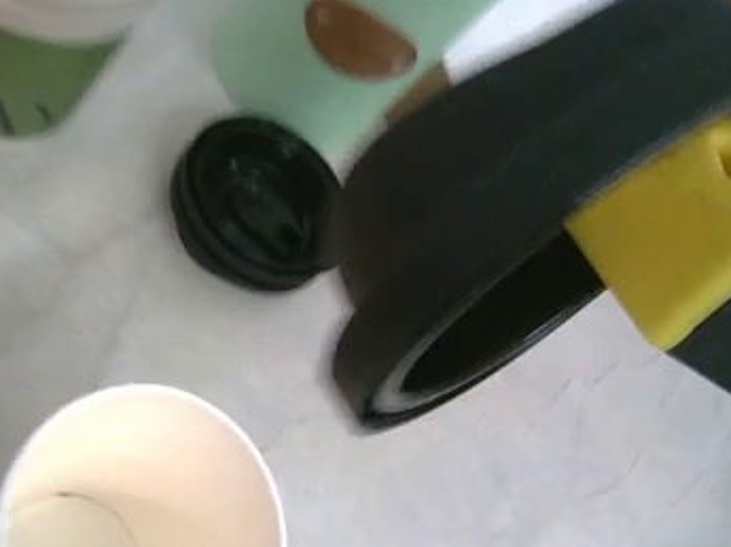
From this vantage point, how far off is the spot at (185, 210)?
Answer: approx. 38.1 centimetres
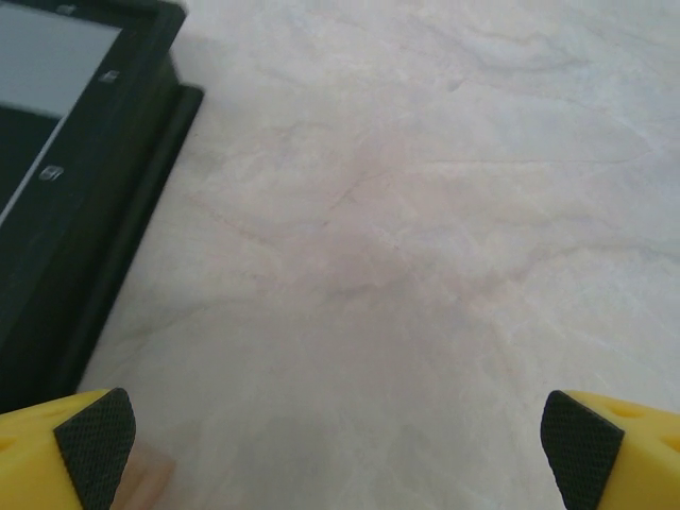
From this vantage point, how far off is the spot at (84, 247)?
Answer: approx. 12.6 centimetres
